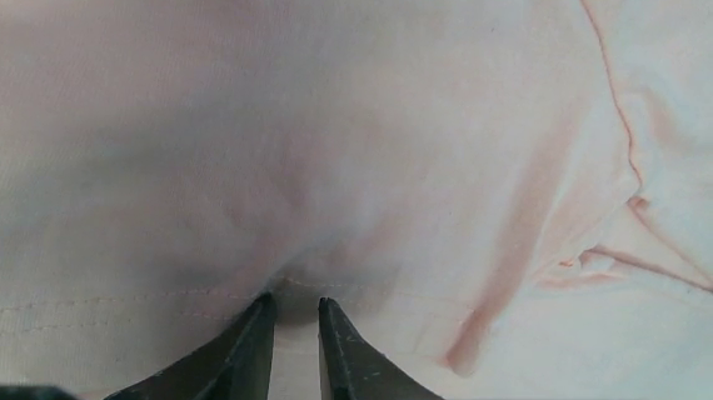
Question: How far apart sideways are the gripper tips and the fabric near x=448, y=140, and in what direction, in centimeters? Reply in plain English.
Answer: The lateral offset of the fabric near x=448, y=140 from the gripper fingertips is 4.7 cm right.

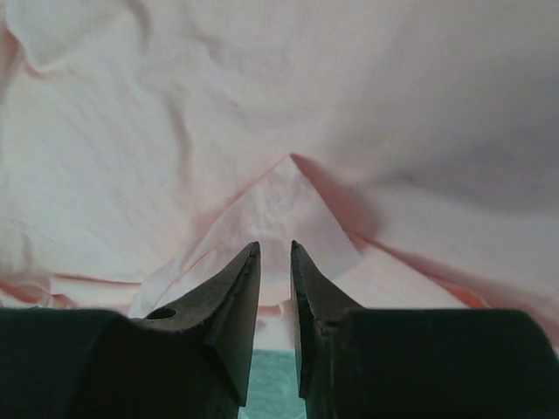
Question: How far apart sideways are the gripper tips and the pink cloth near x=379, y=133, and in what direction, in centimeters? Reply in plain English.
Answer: The lateral offset of the pink cloth near x=379, y=133 from the gripper fingertips is 4.7 cm right.

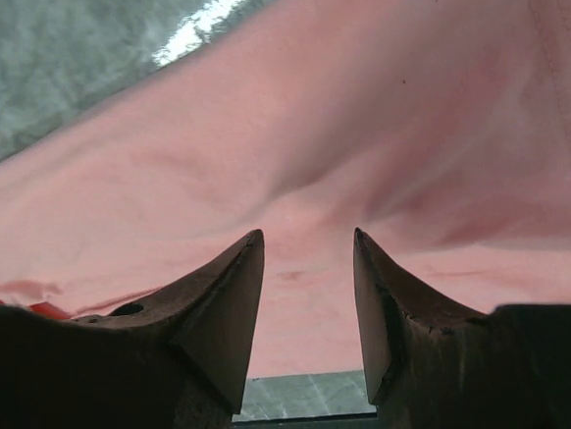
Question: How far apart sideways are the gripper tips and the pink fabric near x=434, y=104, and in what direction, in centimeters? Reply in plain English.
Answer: The lateral offset of the pink fabric near x=434, y=104 from the gripper fingertips is 4.6 cm right.

